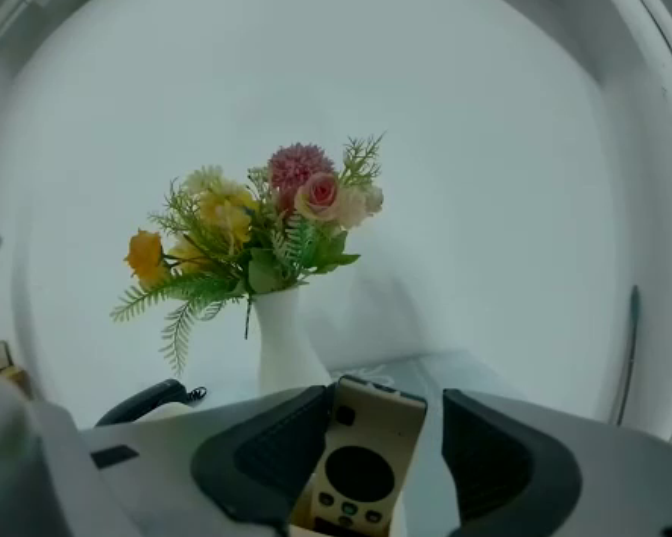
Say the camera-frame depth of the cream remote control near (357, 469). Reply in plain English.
In this image, the depth of the cream remote control near (357, 469) is roughly 8.9cm.

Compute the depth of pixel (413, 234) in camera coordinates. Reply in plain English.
Pixel (413, 234) lies at roughly 43.0cm from the camera.

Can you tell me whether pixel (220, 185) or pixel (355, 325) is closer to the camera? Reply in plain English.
When pixel (220, 185) and pixel (355, 325) are compared by distance to the camera, the closer is pixel (220, 185).

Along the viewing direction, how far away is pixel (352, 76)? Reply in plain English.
Pixel (352, 76) has a depth from the camera of 41.9cm.

